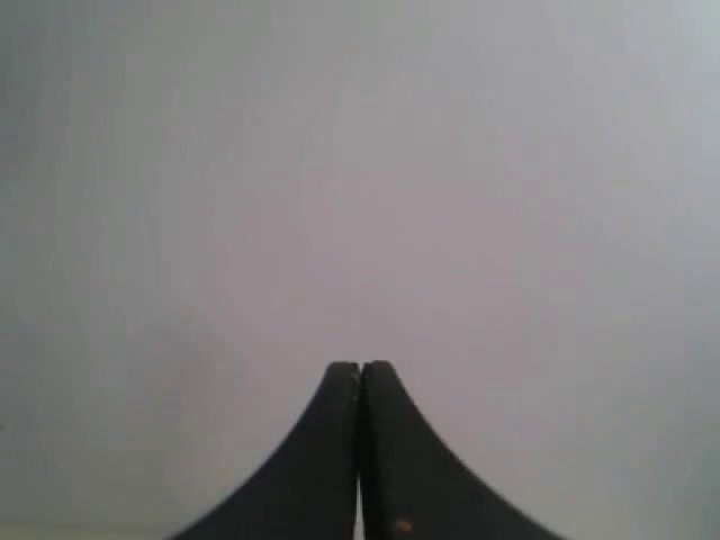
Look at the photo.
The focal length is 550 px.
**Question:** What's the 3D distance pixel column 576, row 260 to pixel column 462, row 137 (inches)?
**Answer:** 6.6 inches

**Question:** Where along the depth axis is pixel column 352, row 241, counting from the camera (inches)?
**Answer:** 21.7 inches

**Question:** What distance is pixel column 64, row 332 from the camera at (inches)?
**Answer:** 22.4 inches

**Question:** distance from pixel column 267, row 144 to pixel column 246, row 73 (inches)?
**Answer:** 2.7 inches

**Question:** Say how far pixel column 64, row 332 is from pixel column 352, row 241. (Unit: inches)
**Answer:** 12.1 inches

